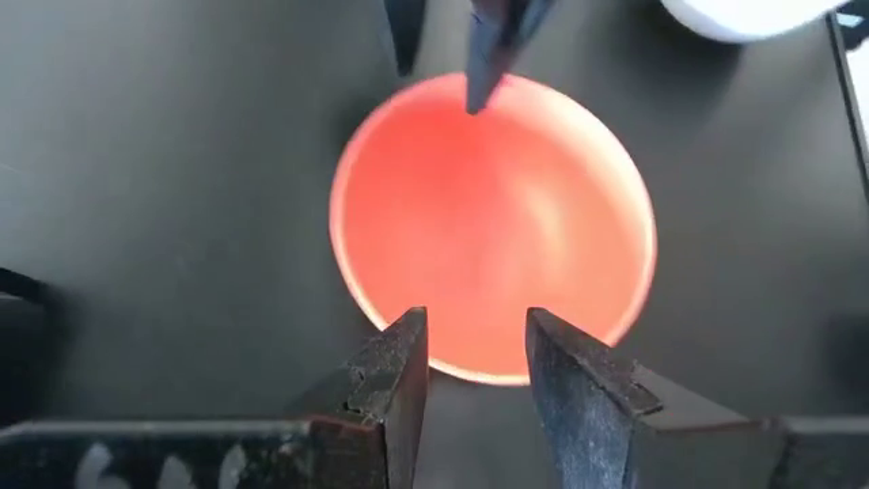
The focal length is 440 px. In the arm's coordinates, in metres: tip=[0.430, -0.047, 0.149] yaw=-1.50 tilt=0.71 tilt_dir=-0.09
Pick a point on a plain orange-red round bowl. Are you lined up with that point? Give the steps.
Plain orange-red round bowl: pixel (493, 219)
Going straight down, the gripper lands at: (439, 358)
Gap right in the image ≈ 0.042 m
Gap up in the image ≈ 0.089 m
Image right, in the arm's axes = (cos(yaw), sin(yaw)) = (cos(-1.50), sin(-1.50)) = (0.071, -0.997)
Image up, in the arm's axes = (-sin(yaw), cos(yaw)) = (0.997, 0.071)
Move = gap right × image right + gap up × image up = 0.042 × (0.071, -0.997) + 0.089 × (0.997, 0.071) = (0.092, -0.036) m
Target = tip + move = (0.430, -0.047) + (0.092, -0.036) = (0.522, -0.083) m
Length of the move = √(0.092² + (-0.036)²) = 0.099 m
Lined up (within 0.02 m)? 0.099 ≥ 0.02, so no
